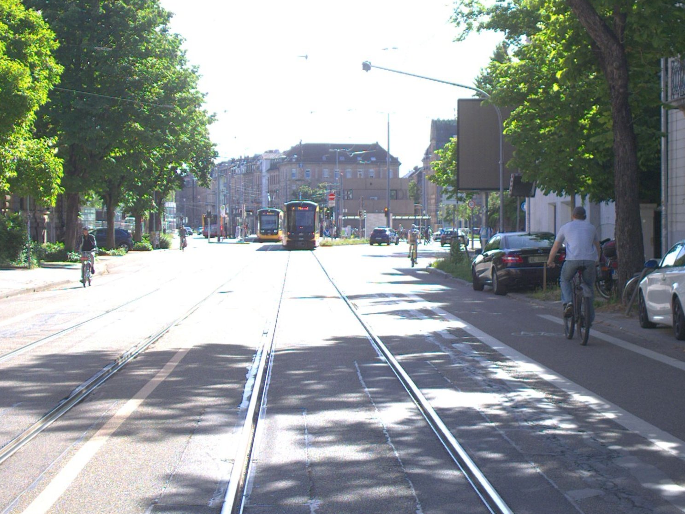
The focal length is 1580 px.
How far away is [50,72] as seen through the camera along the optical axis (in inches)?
1851

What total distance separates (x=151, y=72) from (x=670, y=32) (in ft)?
150

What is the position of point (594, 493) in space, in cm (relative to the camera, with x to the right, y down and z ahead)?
(146, 136, 919)

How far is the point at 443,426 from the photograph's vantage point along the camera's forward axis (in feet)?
40.6

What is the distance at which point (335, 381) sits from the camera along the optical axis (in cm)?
1568

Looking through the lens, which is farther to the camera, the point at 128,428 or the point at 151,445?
the point at 128,428

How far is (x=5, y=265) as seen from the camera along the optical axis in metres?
52.2

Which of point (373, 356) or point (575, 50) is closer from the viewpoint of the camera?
point (373, 356)

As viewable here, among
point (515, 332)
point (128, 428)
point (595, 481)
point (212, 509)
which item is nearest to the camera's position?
point (212, 509)

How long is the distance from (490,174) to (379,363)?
36060 millimetres

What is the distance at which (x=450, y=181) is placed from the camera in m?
60.4

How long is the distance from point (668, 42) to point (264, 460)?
1750cm

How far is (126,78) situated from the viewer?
228 feet

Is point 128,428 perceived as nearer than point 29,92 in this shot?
Yes

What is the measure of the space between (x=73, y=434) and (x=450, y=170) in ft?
163

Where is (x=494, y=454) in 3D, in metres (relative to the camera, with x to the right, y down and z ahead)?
(1.03, 1.33, 10.75)

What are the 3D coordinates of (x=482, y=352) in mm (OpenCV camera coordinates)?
(1683, 1147, 19067)

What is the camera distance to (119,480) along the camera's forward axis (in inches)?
373

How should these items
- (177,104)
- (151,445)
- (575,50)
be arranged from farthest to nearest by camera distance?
(177,104)
(575,50)
(151,445)

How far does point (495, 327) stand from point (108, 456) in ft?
46.8

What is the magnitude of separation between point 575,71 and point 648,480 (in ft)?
68.6

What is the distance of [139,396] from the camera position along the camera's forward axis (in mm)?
14138

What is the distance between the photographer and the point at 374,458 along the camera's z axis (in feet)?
34.3
